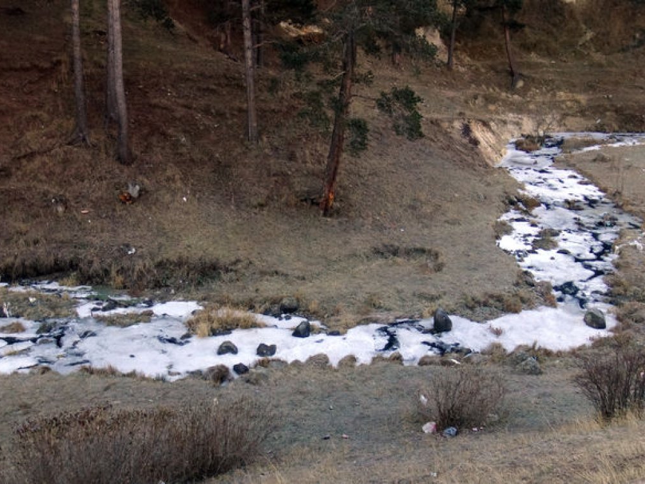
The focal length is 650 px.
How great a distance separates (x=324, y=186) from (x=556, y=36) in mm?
38516

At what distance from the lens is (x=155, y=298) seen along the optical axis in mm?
15487

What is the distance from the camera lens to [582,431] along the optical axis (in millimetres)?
7504

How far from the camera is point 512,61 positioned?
44759 mm

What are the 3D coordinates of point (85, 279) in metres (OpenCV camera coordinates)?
(-5.94, 0.94, 16.26)

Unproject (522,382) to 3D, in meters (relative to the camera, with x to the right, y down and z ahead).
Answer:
(3.33, 2.34, 10.75)

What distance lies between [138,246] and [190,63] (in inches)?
472

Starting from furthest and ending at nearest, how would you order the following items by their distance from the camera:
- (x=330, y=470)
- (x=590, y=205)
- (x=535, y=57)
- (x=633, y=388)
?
1. (x=535, y=57)
2. (x=590, y=205)
3. (x=633, y=388)
4. (x=330, y=470)

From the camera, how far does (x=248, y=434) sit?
8.37 m

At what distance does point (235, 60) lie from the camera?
95.7 ft

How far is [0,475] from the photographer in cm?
665

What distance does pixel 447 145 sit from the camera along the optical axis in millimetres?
27575

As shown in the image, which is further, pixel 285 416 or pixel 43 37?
pixel 43 37

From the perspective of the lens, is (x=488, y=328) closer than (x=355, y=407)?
No

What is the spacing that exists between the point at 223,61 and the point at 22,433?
22.1m

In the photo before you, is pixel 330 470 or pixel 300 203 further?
pixel 300 203

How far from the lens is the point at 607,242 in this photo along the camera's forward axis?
19.4m

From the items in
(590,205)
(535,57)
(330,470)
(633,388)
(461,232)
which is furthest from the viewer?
(535,57)

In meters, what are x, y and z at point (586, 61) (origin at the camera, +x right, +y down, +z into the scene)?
(19.66, -13.43, 47.90)

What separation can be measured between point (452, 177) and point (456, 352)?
41.1 feet

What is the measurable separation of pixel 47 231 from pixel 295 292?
736cm

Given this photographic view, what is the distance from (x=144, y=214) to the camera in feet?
61.3

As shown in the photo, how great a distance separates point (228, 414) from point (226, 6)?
68.6 ft
